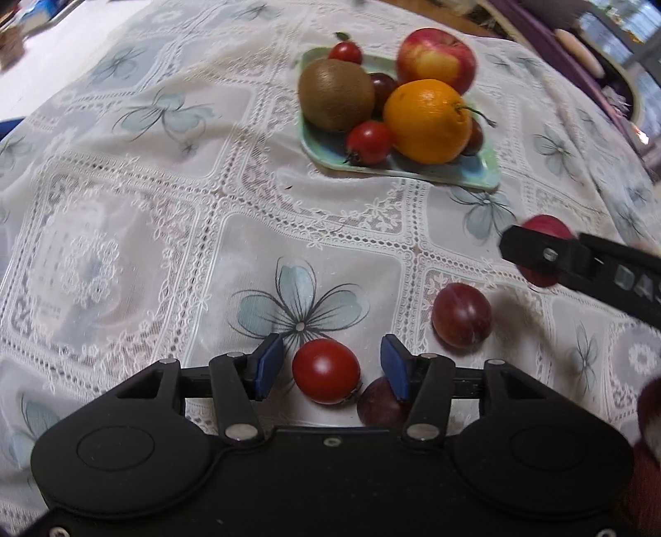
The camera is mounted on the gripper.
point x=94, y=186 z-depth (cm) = 15
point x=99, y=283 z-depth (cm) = 14
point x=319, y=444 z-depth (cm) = 6
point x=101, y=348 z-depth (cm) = 12
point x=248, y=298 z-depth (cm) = 16
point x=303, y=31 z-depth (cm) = 25
